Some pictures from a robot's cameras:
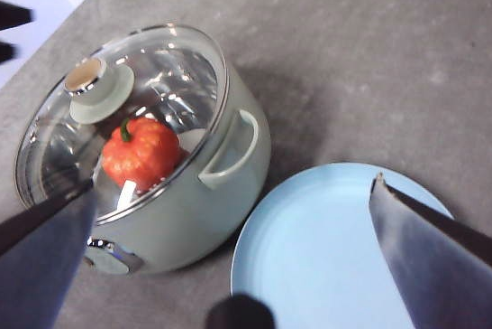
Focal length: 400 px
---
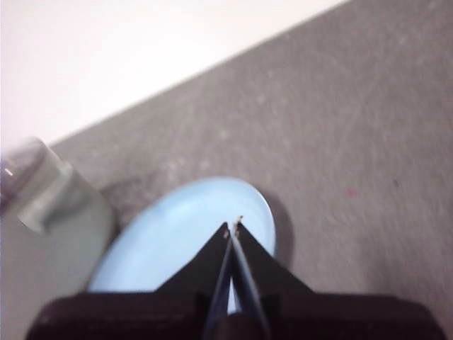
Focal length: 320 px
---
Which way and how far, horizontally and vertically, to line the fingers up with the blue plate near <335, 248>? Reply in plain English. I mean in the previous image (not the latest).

To point right at the blue plate near <335, 248>, I need to shift 9.3 centimeters right and 17.8 centimeters down.

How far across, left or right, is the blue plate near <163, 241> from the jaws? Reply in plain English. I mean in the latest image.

The lateral offset of the blue plate near <163, 241> from the gripper fingertips is 7.5 centimeters left.

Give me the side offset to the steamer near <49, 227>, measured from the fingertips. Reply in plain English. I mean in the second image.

The side offset from the fingertips to the steamer near <49, 227> works out to 16.8 centimeters left.

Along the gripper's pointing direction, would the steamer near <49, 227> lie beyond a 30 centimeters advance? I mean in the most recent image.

No.

